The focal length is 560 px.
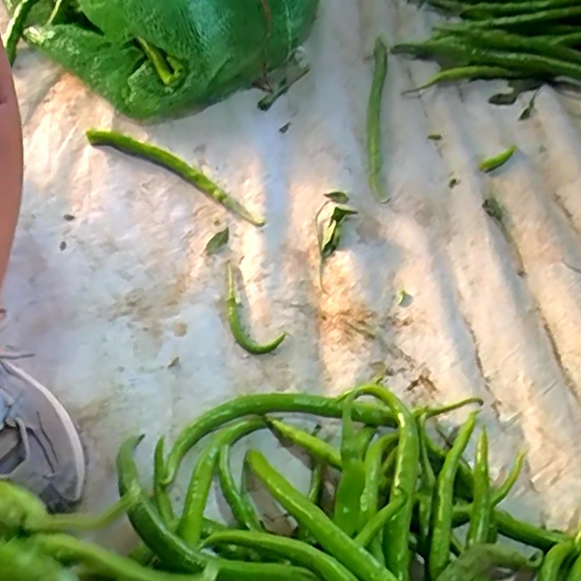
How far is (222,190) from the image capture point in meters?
0.614

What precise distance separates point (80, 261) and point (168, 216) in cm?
10.1

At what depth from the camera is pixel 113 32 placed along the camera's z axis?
683mm

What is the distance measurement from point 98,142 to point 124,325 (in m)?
0.229

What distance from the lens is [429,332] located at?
1.792ft

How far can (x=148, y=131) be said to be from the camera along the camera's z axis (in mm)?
648

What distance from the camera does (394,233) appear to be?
1.953ft

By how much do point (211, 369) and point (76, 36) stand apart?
17.42 inches

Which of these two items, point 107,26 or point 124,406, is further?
point 107,26

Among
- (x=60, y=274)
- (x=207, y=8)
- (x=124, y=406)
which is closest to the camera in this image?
(x=124, y=406)

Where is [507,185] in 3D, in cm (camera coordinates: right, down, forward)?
(24.6, -11.9, 64.0)

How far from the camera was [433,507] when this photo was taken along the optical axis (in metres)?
0.411

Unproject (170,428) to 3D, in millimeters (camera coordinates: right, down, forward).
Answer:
(-105, 121, 494)

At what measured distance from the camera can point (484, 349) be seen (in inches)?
20.94

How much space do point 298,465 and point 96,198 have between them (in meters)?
0.345

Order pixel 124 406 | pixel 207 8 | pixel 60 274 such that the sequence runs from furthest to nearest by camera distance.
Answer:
pixel 207 8
pixel 60 274
pixel 124 406

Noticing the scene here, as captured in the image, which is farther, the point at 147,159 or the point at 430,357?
the point at 147,159

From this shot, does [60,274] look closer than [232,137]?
Yes

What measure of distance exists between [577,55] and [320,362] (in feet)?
1.732

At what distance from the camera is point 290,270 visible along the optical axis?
57.4 cm

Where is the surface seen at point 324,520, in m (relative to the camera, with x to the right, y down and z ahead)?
(0.023, 0.152, 0.372)

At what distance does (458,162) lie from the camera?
2.107 feet

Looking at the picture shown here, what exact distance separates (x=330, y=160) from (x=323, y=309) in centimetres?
18.0
